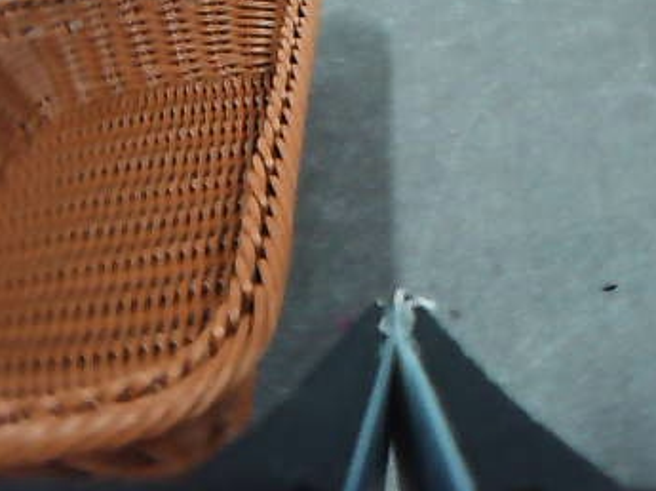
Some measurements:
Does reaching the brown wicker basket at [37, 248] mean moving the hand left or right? Left.
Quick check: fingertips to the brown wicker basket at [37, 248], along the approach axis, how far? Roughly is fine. Around 0.19 m to go.
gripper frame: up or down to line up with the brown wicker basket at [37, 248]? Shift down.
